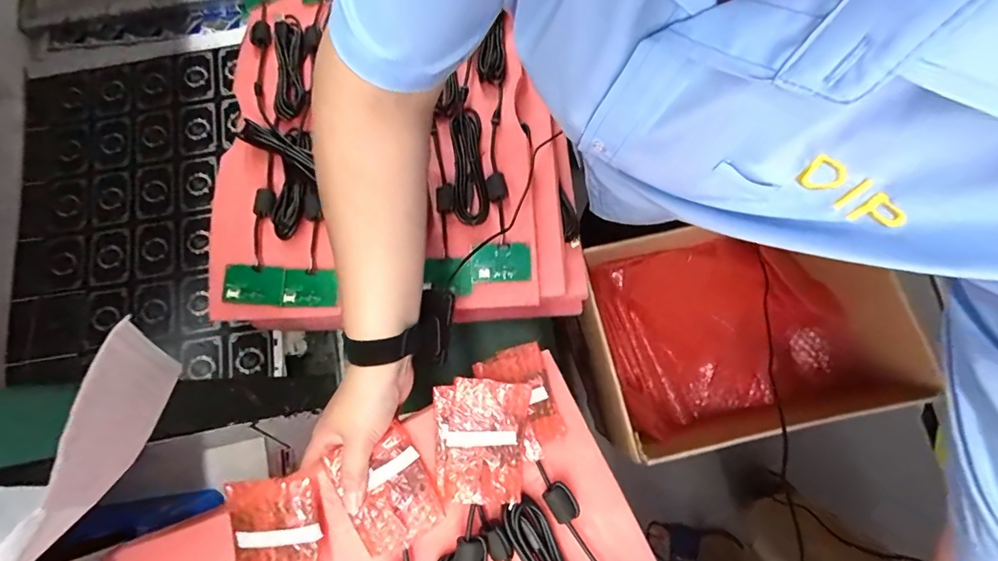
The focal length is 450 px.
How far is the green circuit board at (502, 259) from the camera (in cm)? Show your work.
Opposite edges: (465, 266), (531, 263)
True size ≈ 7.9 cm
Size in pixels = √((531 − 465)² + (266 − 263)²) = 66 px
Distance = focal length × true size / size in pixels = 450 × 7.9 / 66 = 53.9 cm
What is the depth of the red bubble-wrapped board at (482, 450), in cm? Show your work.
Opposite edges: (482, 378), (482, 506)
True size ≈ 11.4 cm
Size in pixels = 506 − 378 = 128 px
Distance = focal length × true size / size in pixels = 450 × 11.4 / 128 = 40.1 cm
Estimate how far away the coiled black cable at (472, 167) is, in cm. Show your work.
Opposite edges: (467, 109), (472, 225)
True size ≈ 14.2 cm
Size in pixels = √((472 − 467)² + (225 − 109)²) = 116 px
Distance = focal length × true size / size in pixels = 450 × 14.2 / 116 = 55.1 cm
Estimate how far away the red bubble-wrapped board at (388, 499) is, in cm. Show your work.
Opposite edges: (338, 448), (393, 552)
True size ≈ 10.1 cm
Size in pixels = √((393 − 338)² + (552 − 448)²) = 118 px
Distance = focal length × true size / size in pixels = 450 × 10.1 / 118 = 38.5 cm
